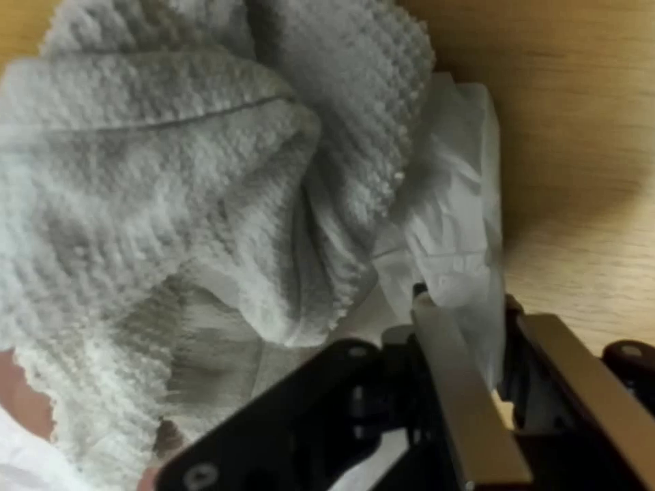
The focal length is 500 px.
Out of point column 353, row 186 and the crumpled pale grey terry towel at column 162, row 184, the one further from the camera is point column 353, row 186.
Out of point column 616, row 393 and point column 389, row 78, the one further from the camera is point column 389, row 78.
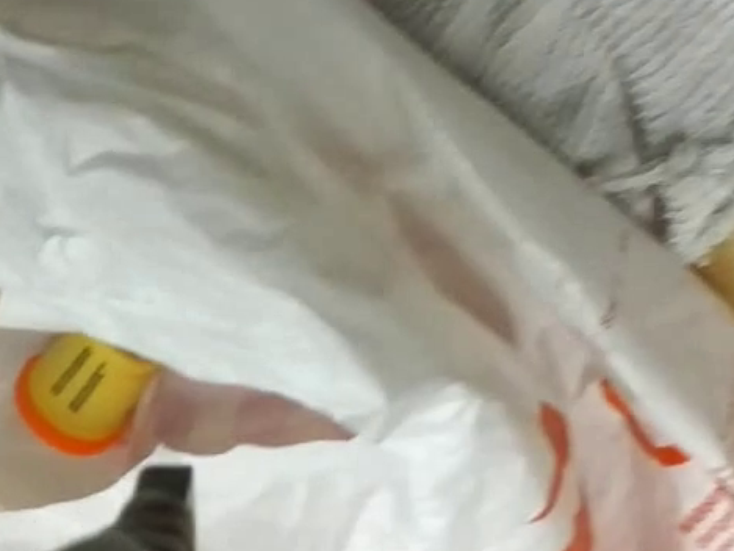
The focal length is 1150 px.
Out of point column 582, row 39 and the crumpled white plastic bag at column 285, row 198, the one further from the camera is point column 582, row 39.
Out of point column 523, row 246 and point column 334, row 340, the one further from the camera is point column 523, row 246.
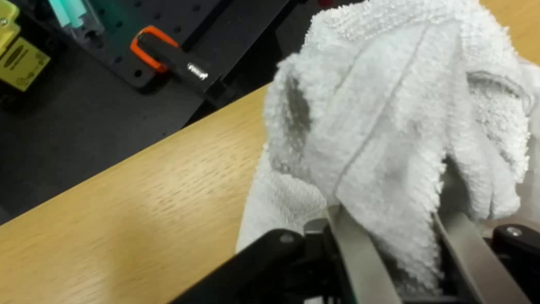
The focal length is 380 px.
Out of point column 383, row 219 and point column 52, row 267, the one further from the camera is point column 52, row 267.
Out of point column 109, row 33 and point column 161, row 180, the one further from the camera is point column 109, row 33.
